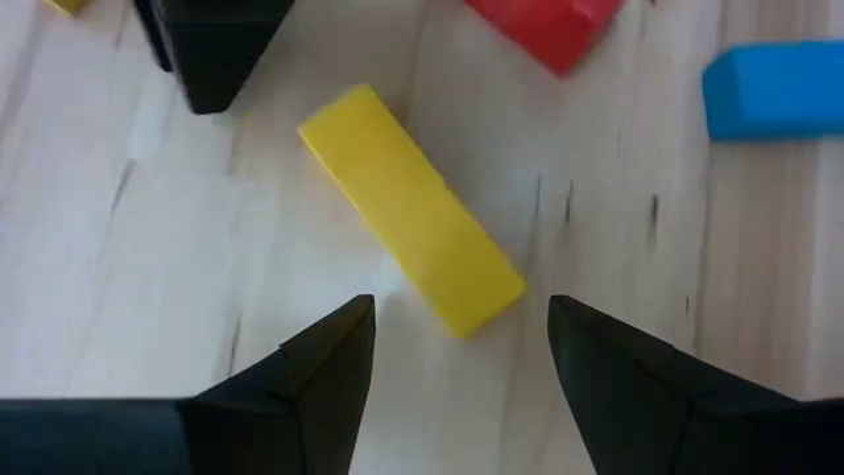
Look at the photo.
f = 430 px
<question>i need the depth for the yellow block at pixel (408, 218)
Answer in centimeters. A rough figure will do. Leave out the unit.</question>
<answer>12</answer>
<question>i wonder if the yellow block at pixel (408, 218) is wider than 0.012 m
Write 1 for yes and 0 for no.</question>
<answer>1</answer>
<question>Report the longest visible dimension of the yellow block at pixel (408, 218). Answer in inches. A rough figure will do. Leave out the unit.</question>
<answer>3</answer>
